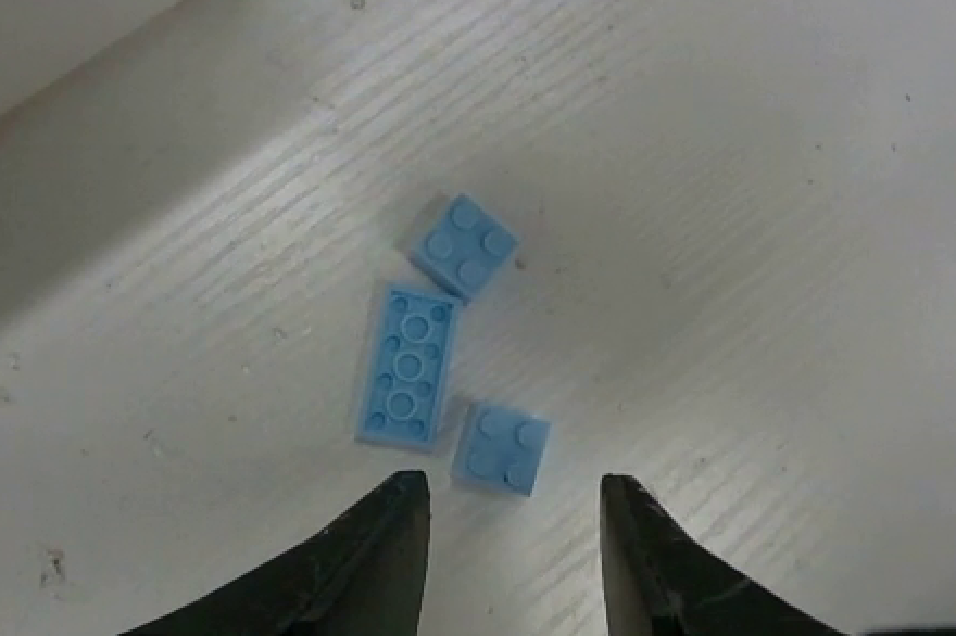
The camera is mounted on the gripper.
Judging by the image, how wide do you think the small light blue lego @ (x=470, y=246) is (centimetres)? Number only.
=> 1.5
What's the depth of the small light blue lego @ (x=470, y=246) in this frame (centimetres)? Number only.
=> 17.2
